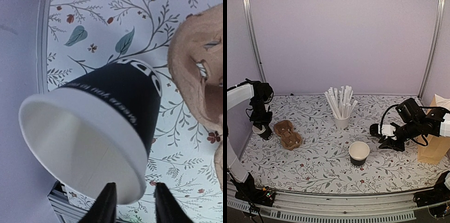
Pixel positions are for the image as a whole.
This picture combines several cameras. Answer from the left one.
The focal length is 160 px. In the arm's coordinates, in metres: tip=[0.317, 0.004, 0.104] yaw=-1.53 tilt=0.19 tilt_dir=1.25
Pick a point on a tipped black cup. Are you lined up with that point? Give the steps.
Tipped black cup: at (114, 97)
Going straight down, the gripper lands at: (152, 120)
Gap right in the image ≈ -0.014 m
Gap up in the image ≈ 0.057 m
Image right, in the arm's axes = (cos(yaw), sin(yaw)) = (cos(-1.53), sin(-1.53)) = (0.041, -0.999)
Image up, in the arm's axes = (-sin(yaw), cos(yaw)) = (0.999, 0.041)
Move = gap right · image right + gap up · image up = -0.014 · (0.041, -0.999) + 0.057 · (0.999, 0.041) = (0.056, 0.016) m
New position = tip + move = (0.317, 0.004) + (0.056, 0.016) = (0.373, 0.020) m
Length of the move = √(0.056² + 0.016²) = 0.058 m
Lined up (within 0.02 m)? 0.058 ≥ 0.02, so no
